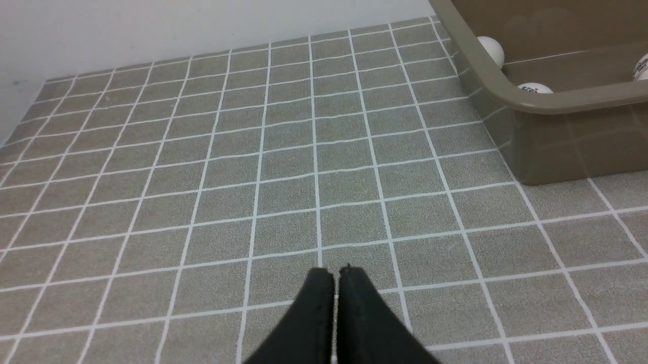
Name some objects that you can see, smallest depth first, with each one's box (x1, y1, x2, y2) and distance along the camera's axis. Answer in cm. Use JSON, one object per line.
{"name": "white round object", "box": [518, 82, 553, 94], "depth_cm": 34.9}
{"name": "white round object", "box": [477, 36, 505, 69], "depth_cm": 40.5}
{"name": "brown plastic bin", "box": [429, 0, 648, 185], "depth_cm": 41.1}

